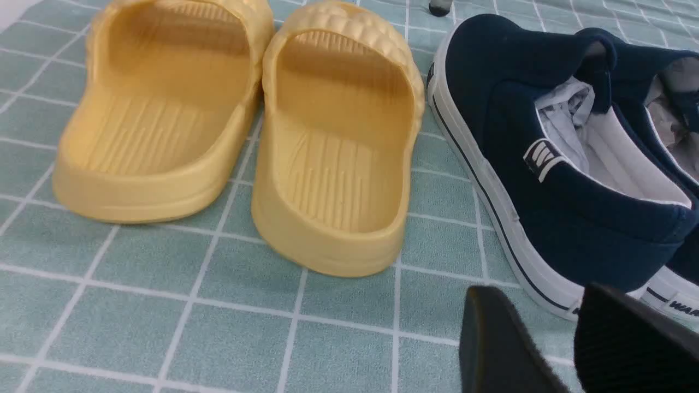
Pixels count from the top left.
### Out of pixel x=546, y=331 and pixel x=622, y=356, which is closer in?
Pixel x=622, y=356.

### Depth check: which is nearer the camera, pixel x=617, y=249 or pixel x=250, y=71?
Pixel x=617, y=249.

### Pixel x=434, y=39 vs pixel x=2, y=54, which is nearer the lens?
Pixel x=2, y=54.

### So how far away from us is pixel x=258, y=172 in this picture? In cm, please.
26.5 centimeters.

